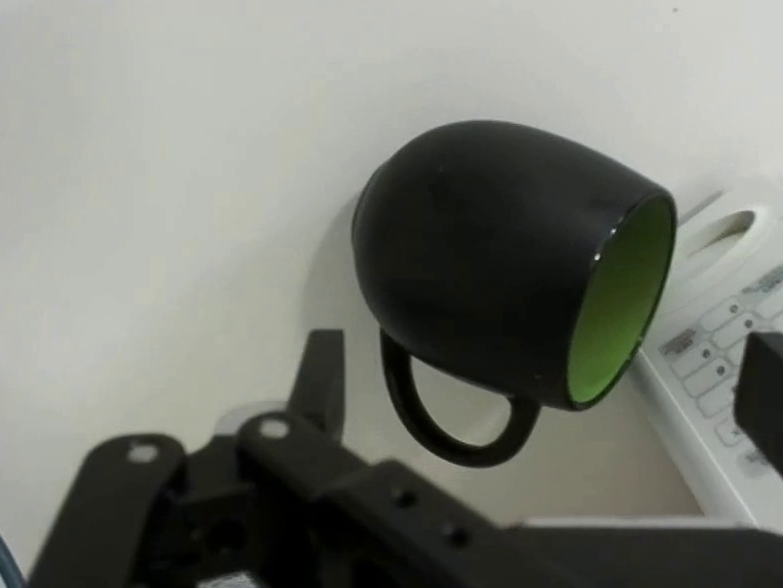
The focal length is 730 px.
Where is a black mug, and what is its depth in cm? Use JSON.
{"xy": [513, 231], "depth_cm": 24.4}
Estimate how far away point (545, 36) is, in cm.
31.5
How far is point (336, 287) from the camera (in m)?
0.36
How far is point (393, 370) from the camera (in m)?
0.32
